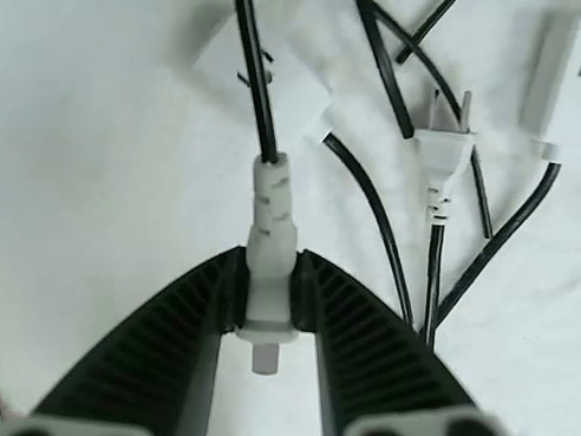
Prompt: The surface at column 482, row 323 closer than 10 centimeters to the lens?
Response: No.

Prompt: So how far away from us is the surface at column 387, row 229 in this picture? Round it.
Response: About 23 centimeters.

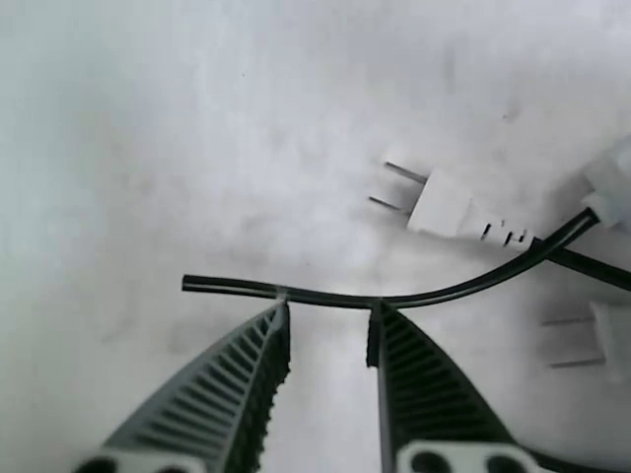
Prompt: The surface at column 157, row 381 closer than 7 centimeters to the lens?
Response: No.

Prompt: So how far away from us is the surface at column 20, row 411 in this picture? Round it.
Response: About 16 centimeters.

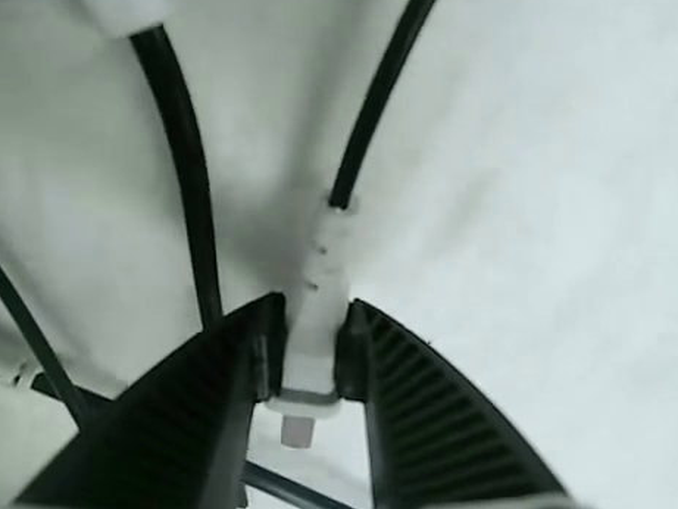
Prompt: The surface at column 130, row 256 closer than 8 centimeters to the lens?
Response: No.

Prompt: So how far away from us is the surface at column 416, row 112 in this picture? Round it.
Response: About 11 centimeters.

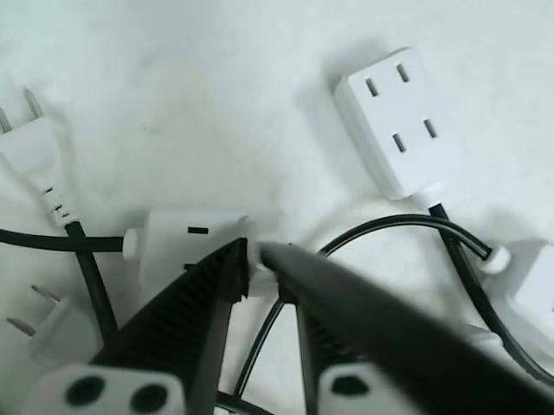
Prompt: The surface at column 350, row 79 closer than 8 centimeters to the lens?
Response: No.

Prompt: So how far away from us is the surface at column 209, row 239 in this picture? Round it.
Response: About 14 centimeters.

